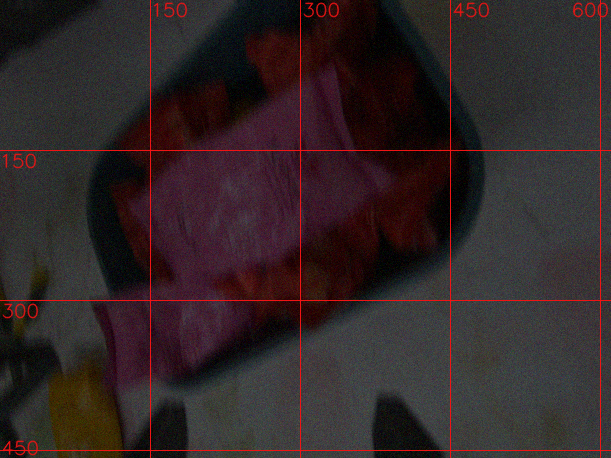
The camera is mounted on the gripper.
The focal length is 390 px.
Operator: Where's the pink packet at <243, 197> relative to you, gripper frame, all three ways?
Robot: left 1.6 cm, up 0.9 cm, forward 9.7 cm
